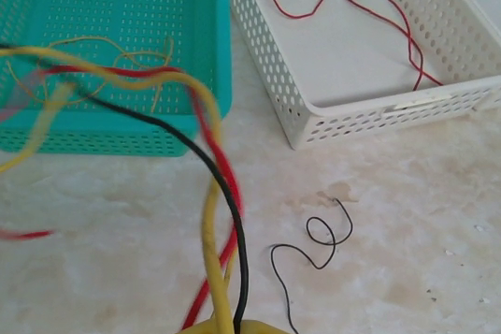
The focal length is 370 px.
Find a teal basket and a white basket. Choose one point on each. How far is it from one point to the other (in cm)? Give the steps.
Teal basket: pixel (140, 12), depth ≈ 47.0 cm
White basket: pixel (337, 75), depth ≈ 46.1 cm
Gap in the image plane ≈ 26.5 cm
Depth gap = 47.0 - 46.1 = 0.9 cm
Distance = √(gap in the image plane² + depth gap²) = √(26.5² + 0.9²) = 26.5 cm
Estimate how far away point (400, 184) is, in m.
0.405
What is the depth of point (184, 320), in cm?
32.2
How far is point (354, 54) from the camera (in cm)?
47.9
